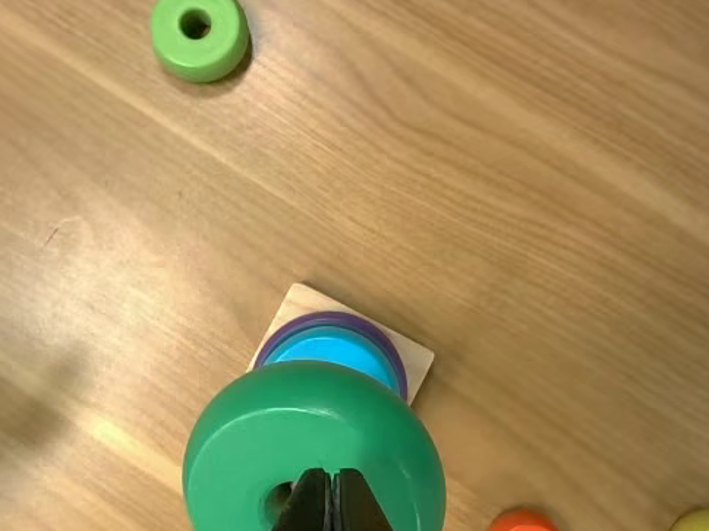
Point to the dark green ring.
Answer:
(311, 416)

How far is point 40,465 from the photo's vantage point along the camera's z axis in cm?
30.0

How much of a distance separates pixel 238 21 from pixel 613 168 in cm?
22.2

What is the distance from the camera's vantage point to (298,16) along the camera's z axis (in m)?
0.327

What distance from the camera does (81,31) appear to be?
0.321 m

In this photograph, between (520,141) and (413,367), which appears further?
(520,141)

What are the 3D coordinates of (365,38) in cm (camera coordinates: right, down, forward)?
(0.6, -12.8, 32.8)

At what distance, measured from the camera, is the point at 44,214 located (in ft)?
1.022

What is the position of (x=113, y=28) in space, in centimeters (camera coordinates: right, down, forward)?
(-13.7, -13.5, 32.1)

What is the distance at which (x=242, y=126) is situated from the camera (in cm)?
32.1

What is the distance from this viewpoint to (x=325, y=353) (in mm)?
235

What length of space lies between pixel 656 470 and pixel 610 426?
0.118 feet

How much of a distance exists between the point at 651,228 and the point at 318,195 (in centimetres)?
18.8

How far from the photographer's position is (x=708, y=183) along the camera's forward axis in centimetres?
33.0

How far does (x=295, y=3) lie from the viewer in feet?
1.074

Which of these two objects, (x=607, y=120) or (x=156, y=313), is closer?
(x=156, y=313)

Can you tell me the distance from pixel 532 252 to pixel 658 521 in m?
0.166

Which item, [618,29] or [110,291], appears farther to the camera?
[618,29]
